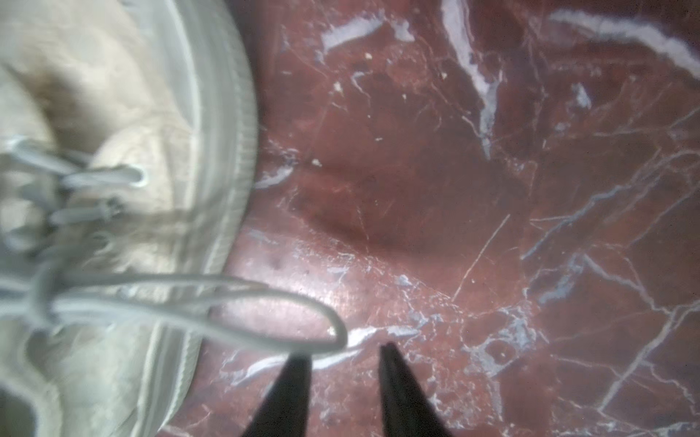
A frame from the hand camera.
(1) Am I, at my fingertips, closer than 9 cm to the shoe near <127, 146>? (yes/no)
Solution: No
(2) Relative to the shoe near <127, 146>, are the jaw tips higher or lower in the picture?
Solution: Lower
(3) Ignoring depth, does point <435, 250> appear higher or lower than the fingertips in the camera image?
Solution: Higher
